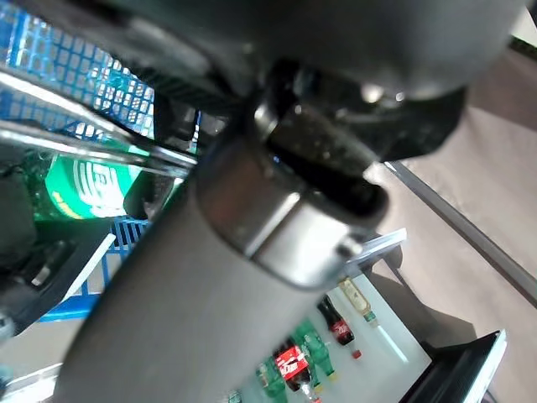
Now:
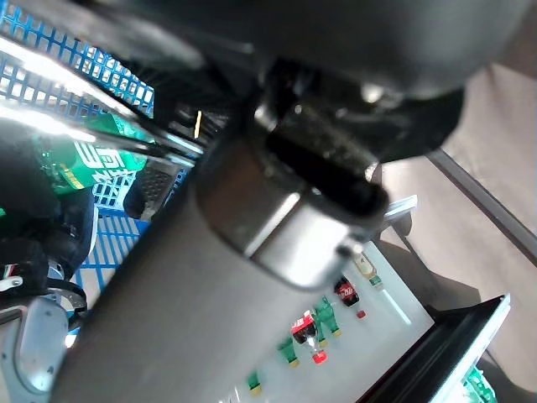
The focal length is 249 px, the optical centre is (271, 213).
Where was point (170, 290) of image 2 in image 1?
moved
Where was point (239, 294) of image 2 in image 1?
moved
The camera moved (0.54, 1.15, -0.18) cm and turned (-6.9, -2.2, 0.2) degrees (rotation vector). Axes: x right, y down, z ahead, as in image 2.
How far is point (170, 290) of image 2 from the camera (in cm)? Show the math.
Same point in image 1: it moved, so can't triangulate
Estimated depth: about 4.9 cm
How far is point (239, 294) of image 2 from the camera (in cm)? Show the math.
Same point in image 1: it moved, so can't triangulate
Estimated depth: about 4.8 cm
